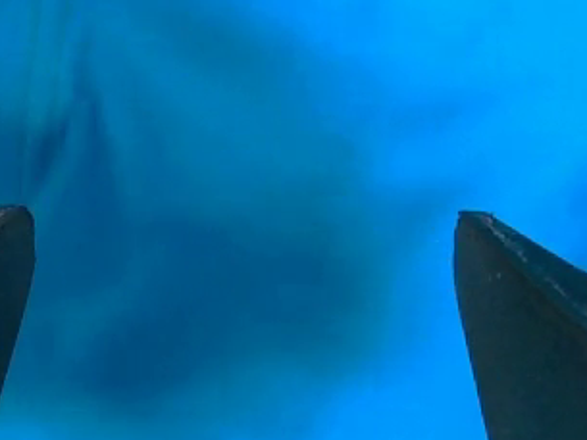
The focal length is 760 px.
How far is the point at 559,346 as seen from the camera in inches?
3.86

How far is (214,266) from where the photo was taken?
0.200 metres

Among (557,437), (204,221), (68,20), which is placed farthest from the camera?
(204,221)

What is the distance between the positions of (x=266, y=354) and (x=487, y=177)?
7.8 cm

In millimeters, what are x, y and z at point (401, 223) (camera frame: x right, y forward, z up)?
(29, 207, -1)

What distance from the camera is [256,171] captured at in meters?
0.193

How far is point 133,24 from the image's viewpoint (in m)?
0.177

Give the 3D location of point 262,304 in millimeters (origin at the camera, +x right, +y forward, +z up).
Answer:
(-8, 207, -22)

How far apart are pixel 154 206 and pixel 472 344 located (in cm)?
8.8

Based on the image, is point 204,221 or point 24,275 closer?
point 24,275

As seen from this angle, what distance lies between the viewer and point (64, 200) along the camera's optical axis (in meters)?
0.190

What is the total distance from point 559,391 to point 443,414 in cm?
13.9

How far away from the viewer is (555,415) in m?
0.101

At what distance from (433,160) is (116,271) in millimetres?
88

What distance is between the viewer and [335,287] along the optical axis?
20.9 centimetres

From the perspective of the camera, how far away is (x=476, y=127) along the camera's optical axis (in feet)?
0.659

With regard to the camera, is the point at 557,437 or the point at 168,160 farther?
the point at 168,160

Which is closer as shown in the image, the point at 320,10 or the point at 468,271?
the point at 468,271

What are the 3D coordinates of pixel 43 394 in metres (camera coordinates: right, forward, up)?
(-0.067, 0.206, -0.047)

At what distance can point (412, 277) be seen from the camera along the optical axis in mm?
213

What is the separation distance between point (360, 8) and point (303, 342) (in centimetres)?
9.2

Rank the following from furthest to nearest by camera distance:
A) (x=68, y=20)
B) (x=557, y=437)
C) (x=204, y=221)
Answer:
(x=204, y=221) > (x=68, y=20) > (x=557, y=437)

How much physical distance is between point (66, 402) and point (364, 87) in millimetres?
116
